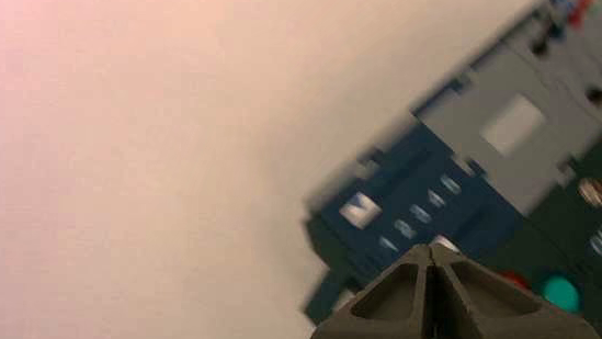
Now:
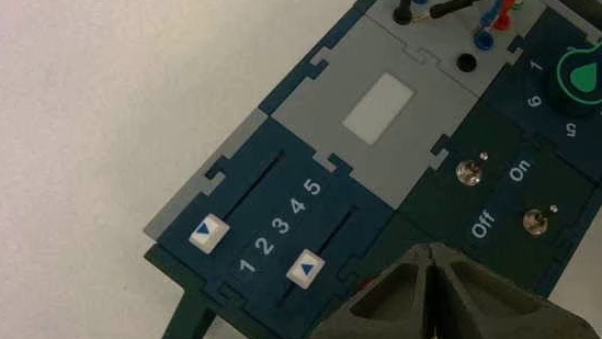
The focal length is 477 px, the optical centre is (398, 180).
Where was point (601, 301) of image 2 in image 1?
out of view
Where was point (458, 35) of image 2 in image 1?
[590, 71]
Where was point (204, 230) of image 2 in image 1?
[357, 206]
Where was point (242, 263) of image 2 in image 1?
[384, 241]
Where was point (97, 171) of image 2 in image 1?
[250, 156]
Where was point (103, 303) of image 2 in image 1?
[241, 269]
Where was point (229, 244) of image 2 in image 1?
[375, 222]
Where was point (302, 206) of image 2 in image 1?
[439, 199]
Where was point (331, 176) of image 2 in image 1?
[468, 177]
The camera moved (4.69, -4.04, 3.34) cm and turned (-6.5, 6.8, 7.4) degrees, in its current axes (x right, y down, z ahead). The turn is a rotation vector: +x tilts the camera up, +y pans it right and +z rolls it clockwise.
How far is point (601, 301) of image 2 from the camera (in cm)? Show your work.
In image 1: out of view, so can't triangulate
Estimated depth: about 39.2 cm
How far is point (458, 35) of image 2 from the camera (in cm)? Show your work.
In image 1: (590, 71)
Lens distortion: small
Without the rotation = (590, 71) rotated by (6.5, -6.8, -7.4) degrees = (514, -3)
Disparity in x = 514 - 458 = 56 px
Pixels from centre = 514 - 398 = 116 px
Depth = (focal length * move right - pixels from centre * move ahead) / disparity = (477 * 4.69 - 116 * 3.34) / 56 = (2237.13 - 387.44) / 56 = 1849.69 / 56 = 33.0 cm
